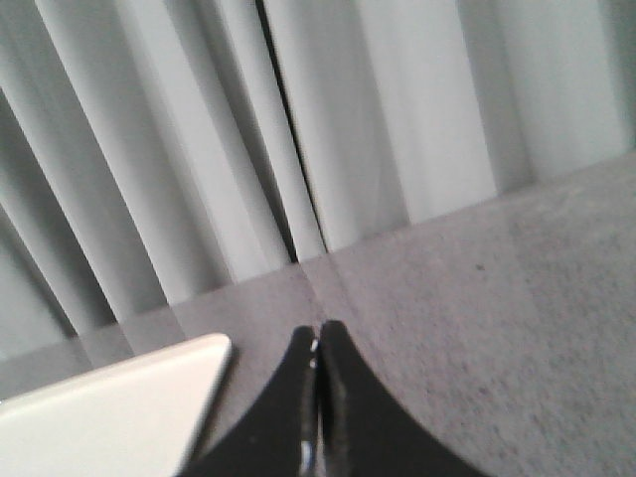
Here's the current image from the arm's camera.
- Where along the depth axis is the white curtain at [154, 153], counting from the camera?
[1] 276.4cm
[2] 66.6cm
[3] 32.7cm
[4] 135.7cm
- [2]
